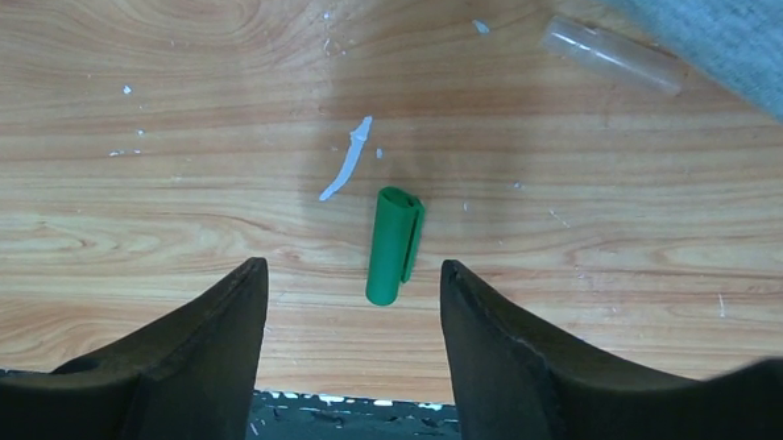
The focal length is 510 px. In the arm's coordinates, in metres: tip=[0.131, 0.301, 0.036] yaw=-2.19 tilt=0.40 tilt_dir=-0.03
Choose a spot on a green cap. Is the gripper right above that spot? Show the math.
Green cap: at (394, 244)
Where the gripper would land: (354, 226)
Gap right in the image ~ 0.015 m
Gap up in the image ~ 0.002 m
Image right, in the arm's axes = (cos(yaw), sin(yaw)) = (cos(-2.19), sin(-2.19)) = (-0.580, -0.814)
Image up, in the arm's axes = (-sin(yaw), cos(yaw)) = (0.814, -0.580)
Move = gap right * image right + gap up * image up = 0.015 * (-0.580, -0.814) + 0.002 * (0.814, -0.580) = (-0.007, -0.013) m
Goal = tip + move = (0.131, 0.301) + (-0.007, -0.013) = (0.124, 0.288) m
Distance to move = sqrt((-0.007)**2 + (-0.013)**2) = 0.015 m
Lined up (within 0.02 m)? 0.015 < 0.02, so yes
